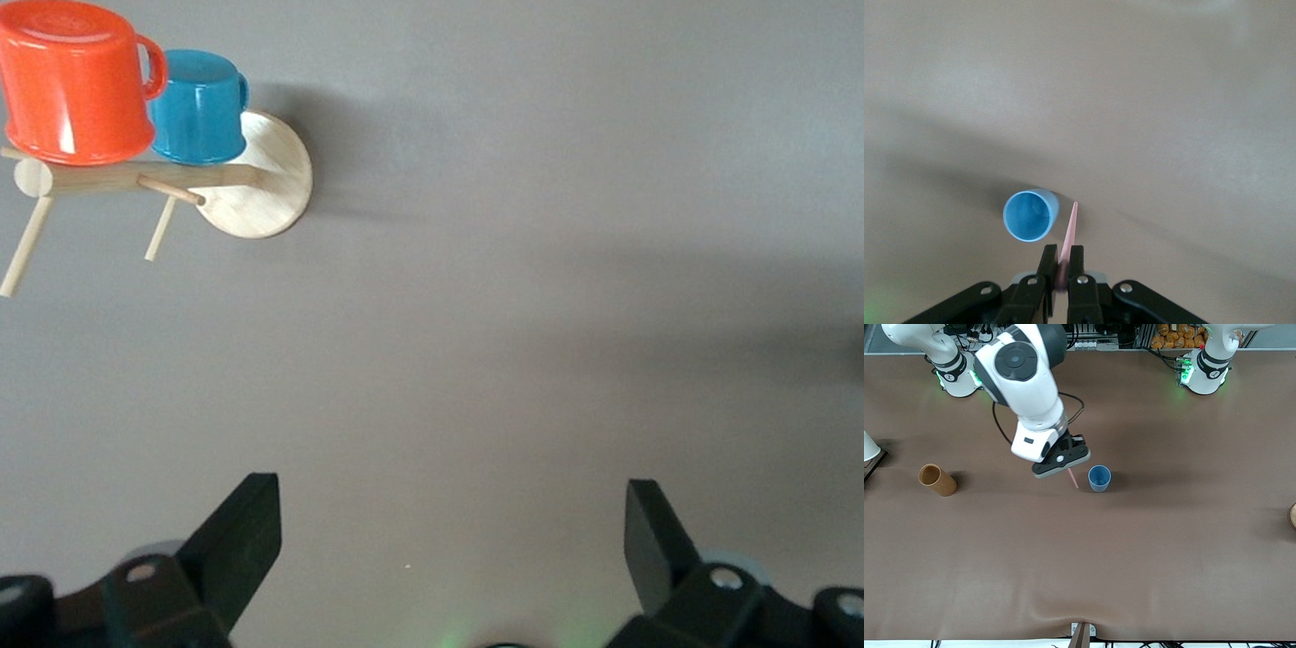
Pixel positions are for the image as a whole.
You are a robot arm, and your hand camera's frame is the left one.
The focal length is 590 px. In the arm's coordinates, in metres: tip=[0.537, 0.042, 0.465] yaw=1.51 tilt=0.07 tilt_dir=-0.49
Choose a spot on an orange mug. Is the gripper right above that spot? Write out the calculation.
Orange mug: pixel (74, 80)
Where the gripper would land: (494, 282)
Offset right in the picture ≈ -0.219 m
Offset up in the picture ≈ 0.155 m
Picture right, in the arm's axes = (cos(yaw), sin(yaw)) = (cos(1.51), sin(1.51)) = (0.061, 0.998)
Picture up, in the arm's axes = (-sin(yaw), cos(yaw)) = (-0.998, 0.061)
Move = offset right × picture right + offset up × picture up = -0.219 × (0.061, 0.998) + 0.155 × (-0.998, 0.061) = (-0.168, -0.209) m
Goal = tip + move = (0.537, 0.042) + (-0.168, -0.209) = (0.369, -0.167) m
Length of the move = √((-0.168)² + (-0.209)²) = 0.268 m
Lined up (within 0.02 m)? 0.268 ≥ 0.02, so no
